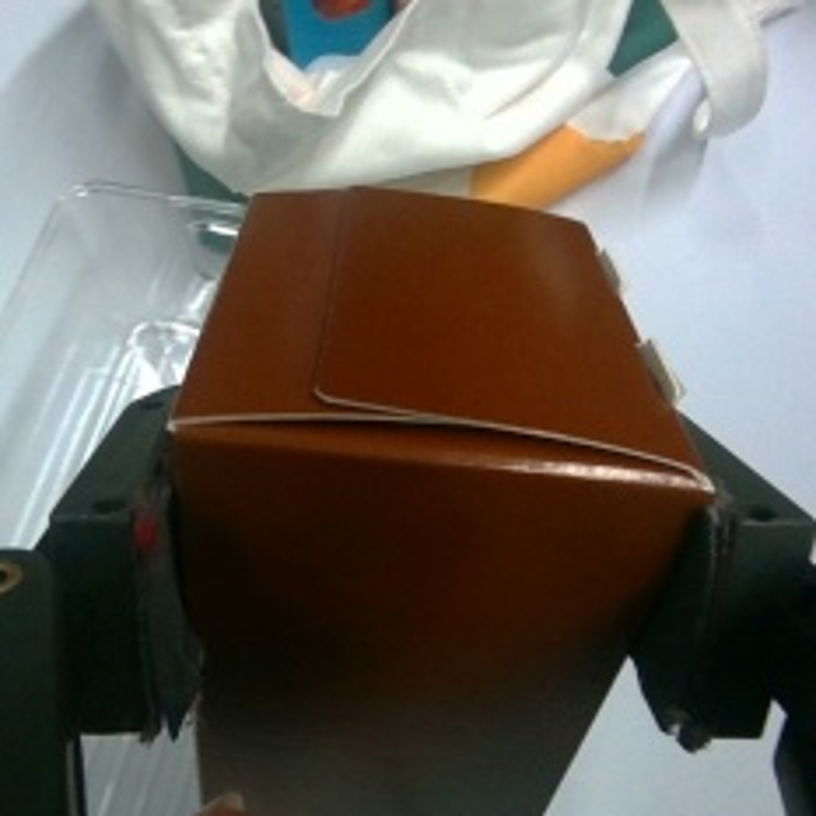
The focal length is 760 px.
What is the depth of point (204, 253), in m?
0.317
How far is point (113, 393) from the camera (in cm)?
29.2
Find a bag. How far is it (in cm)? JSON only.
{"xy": [499, 96], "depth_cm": 28.2}
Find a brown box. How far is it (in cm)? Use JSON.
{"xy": [443, 481], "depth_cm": 7.6}
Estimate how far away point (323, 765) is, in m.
0.110
